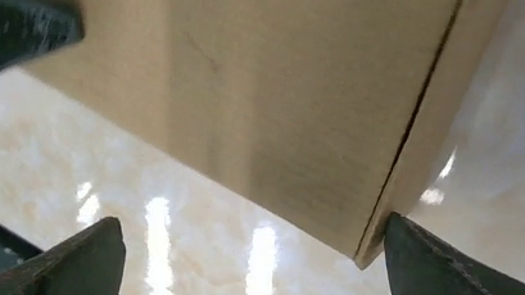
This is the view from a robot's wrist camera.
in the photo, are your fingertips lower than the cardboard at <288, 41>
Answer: Yes.
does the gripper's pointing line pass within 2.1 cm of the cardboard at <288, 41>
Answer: No.
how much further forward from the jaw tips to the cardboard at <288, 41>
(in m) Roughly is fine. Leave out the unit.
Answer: 0.03
